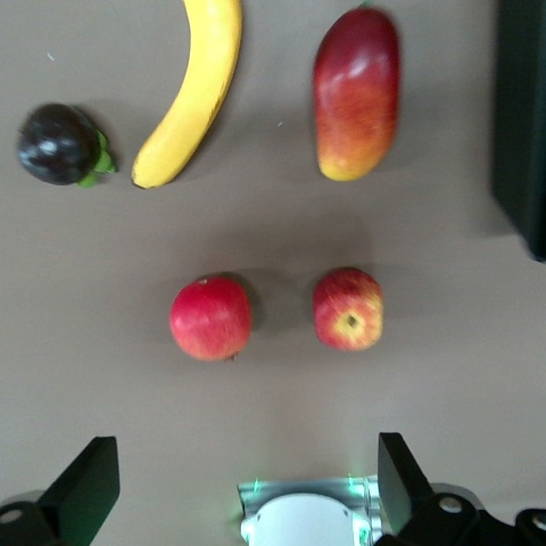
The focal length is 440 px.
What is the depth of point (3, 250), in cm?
43.8
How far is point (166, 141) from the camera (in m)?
0.345
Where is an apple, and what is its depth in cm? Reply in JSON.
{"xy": [347, 295], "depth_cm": 38.6}
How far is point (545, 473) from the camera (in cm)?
58.1
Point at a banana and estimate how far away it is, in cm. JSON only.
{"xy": [215, 19], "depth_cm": 30.3}
